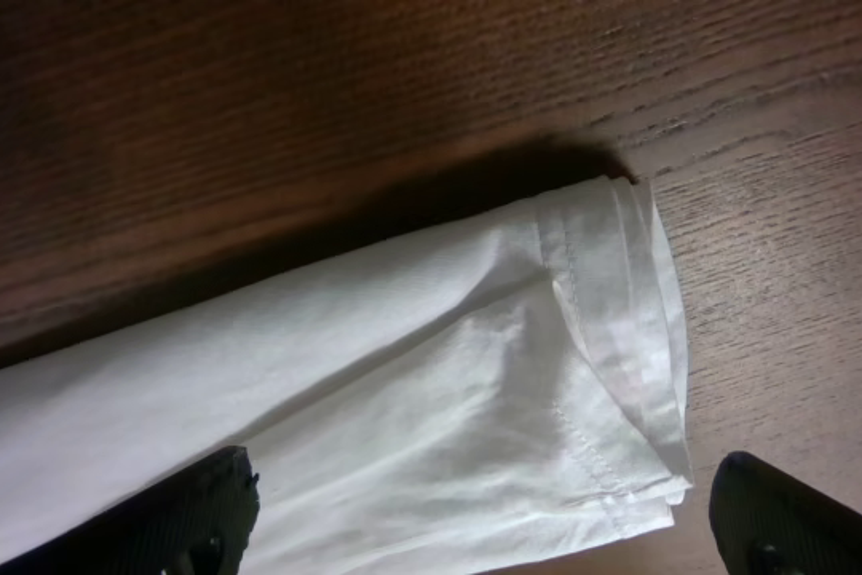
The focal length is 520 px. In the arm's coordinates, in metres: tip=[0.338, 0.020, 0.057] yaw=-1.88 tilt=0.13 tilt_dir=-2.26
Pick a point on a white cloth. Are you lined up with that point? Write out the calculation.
White cloth: at (441, 376)
Going straight down, the gripper lands at: (462, 338)
Offset right in the image ≈ -0.006 m
Offset up in the image ≈ -0.011 m
Image right, in the arm's axes = (cos(yaw), sin(yaw)) = (cos(-1.88), sin(-1.88)) = (-0.304, -0.953)
Image up, in the arm's axes = (-sin(yaw), cos(yaw)) = (0.953, -0.304)
Move = offset right * image right + offset up * image up = -0.006 * (-0.304, -0.953) + (-0.011) * (0.953, -0.304) = (-0.009, 0.009) m
Target = tip + move = (0.338, 0.020) + (-0.009, 0.009) = (0.329, 0.029) m
Length of the move = sqrt((-0.009)^2 + 0.009^2) = 0.013 m
Lined up (within 0.02 m)? 0.013 < 0.02, so yes
